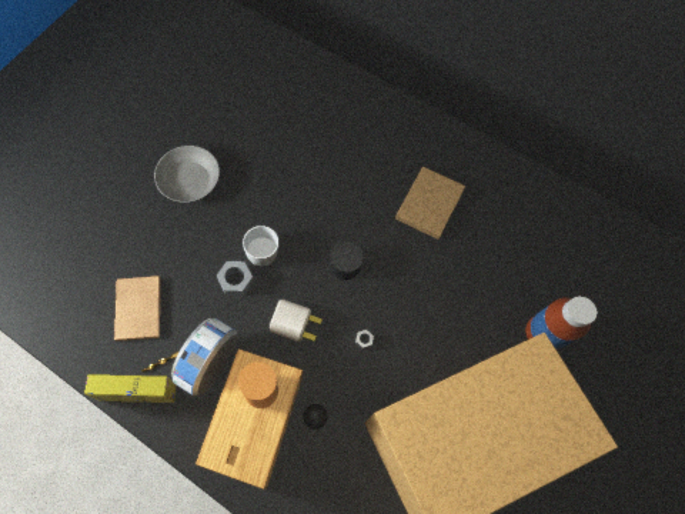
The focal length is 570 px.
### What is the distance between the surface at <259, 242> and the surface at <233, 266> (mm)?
Around 53 mm.

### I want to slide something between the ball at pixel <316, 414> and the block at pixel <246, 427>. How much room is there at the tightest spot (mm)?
Around 14 mm.

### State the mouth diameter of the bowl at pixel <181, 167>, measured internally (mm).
Around 84 mm.

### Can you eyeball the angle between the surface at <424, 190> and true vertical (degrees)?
Around 90 deg.

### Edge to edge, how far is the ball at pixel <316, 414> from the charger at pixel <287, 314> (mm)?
Around 73 mm.

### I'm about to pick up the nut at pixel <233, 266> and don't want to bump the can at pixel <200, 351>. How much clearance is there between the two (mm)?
Around 46 mm.

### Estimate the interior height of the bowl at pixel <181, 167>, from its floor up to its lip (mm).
Around 17 mm.

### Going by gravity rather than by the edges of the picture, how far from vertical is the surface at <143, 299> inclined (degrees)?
Around 90 deg.

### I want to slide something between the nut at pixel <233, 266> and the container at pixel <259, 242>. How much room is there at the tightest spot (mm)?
Around 8 mm.

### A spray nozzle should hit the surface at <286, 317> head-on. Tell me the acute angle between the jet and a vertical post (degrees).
Around 0 deg.

